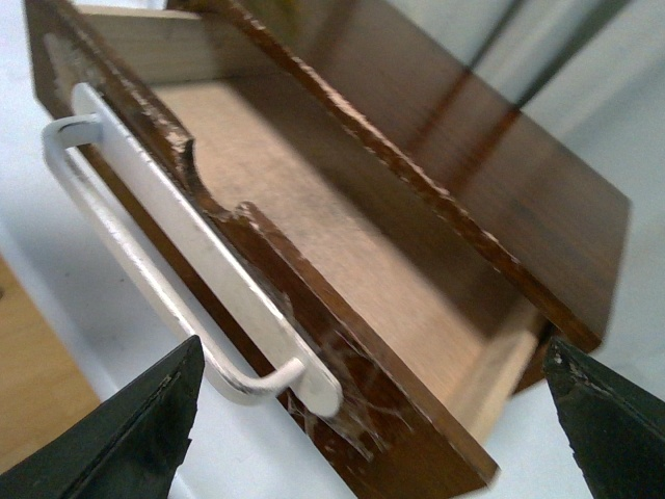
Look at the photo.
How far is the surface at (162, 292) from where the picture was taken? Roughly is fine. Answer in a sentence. The z-distance from the camera to the surface at (162, 292) is 16 cm.
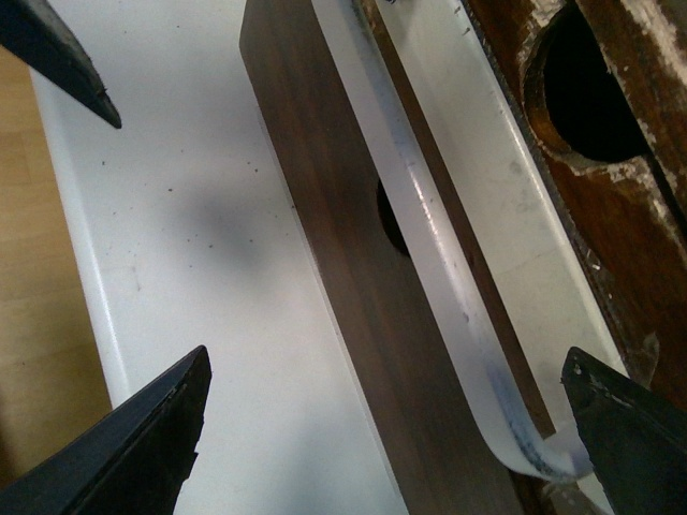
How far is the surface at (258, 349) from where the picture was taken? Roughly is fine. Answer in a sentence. The z-distance from the camera to the surface at (258, 349) is 24 cm.
